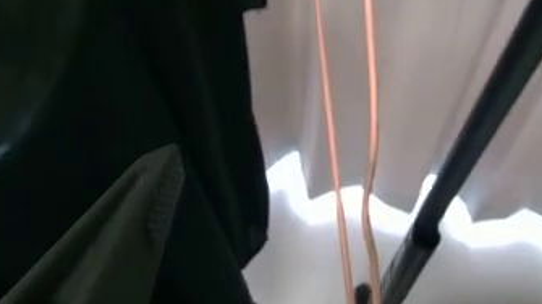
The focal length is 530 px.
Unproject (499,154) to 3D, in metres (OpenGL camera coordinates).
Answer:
(0.482, -0.004, -1.051)

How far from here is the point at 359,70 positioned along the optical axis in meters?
0.932

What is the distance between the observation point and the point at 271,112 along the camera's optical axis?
3.632 feet

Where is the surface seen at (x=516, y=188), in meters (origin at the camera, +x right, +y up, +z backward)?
(0.567, -0.083, -1.140)

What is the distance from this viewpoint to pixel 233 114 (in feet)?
1.926

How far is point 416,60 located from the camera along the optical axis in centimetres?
88.4

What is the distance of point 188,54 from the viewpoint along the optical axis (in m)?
0.463

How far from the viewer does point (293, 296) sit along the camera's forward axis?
1.161 m

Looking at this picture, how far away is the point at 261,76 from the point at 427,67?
32.0 cm

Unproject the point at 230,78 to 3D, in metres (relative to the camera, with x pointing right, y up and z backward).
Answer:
(-0.040, 0.076, -0.555)

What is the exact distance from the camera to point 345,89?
96.6 centimetres

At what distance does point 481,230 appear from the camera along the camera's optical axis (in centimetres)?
120.7

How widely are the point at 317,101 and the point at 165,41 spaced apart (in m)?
0.593

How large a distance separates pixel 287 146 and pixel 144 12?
797 mm

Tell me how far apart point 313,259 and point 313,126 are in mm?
326

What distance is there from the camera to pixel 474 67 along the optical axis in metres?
0.873
